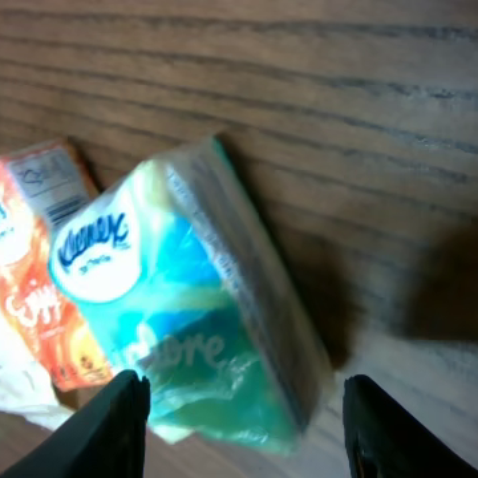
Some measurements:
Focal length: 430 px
Assuming camera axes x forward, y left, z up, what's the position vector of the orange Kleenex pack with respect to the gripper fingertips, in centimeters? (2.7, 6.5, 4.7)
Output the position of the soft teal-and-white Kleenex tissue packet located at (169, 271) minus the position of the fingertips, along camera axes x forward, y left, z up, in centimeters. (-0.2, 1.8, 2.7)
